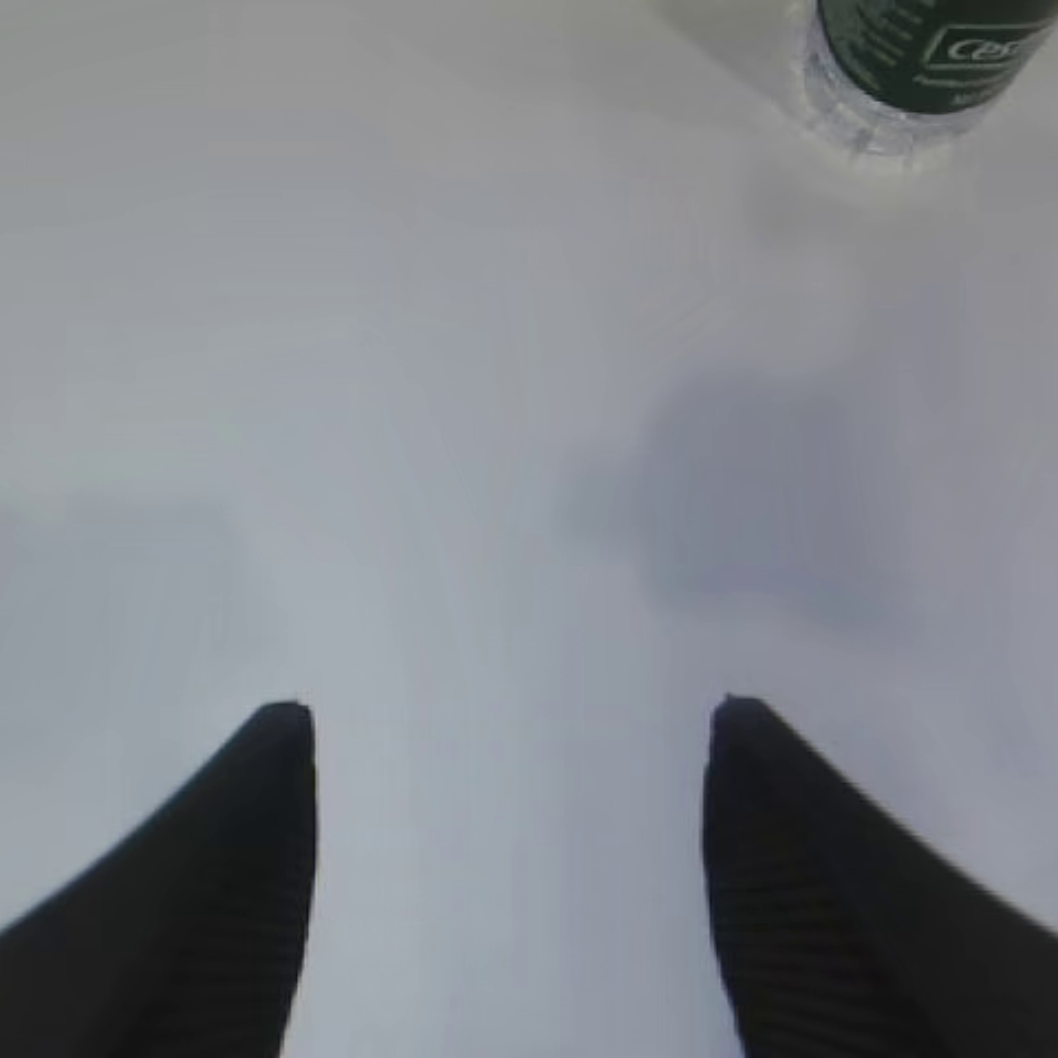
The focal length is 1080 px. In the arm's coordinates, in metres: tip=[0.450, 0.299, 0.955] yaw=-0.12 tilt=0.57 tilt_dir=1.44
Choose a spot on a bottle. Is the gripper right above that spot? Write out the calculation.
Bottle: pixel (902, 76)
Spot straight below the gripper: (497, 740)
Error right in the picture ≈ 0.107 m
Error up in the picture ≈ 0.176 m
Picture right, in the arm's axes = (cos(yaw), sin(yaw)) = (cos(-0.12), sin(-0.12)) = (0.993, -0.120)
Picture up, in the arm's axes = (-sin(yaw), cos(yaw)) = (0.120, 0.993)
Move = error right × picture right + error up × picture up = 0.107 × (0.993, -0.120) + 0.176 × (0.120, 0.993) = (0.127, 0.162) m
Target = tip + move = (0.450, 0.299) + (0.127, 0.162) = (0.577, 0.461) m
Distance to move = √(0.127² + 0.162²) = 0.206 m
Lined up (within 0.02 m)? 0.206 ≥ 0.02, so no
